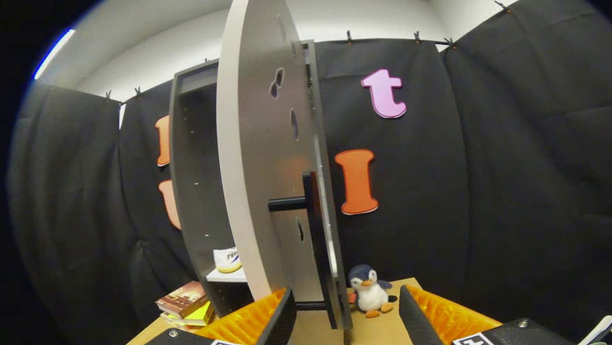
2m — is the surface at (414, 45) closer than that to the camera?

yes

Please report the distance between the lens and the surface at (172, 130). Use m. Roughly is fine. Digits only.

0.50

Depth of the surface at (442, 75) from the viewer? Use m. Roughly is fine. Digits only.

0.80

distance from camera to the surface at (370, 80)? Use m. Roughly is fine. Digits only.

0.84

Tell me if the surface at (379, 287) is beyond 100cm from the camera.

no

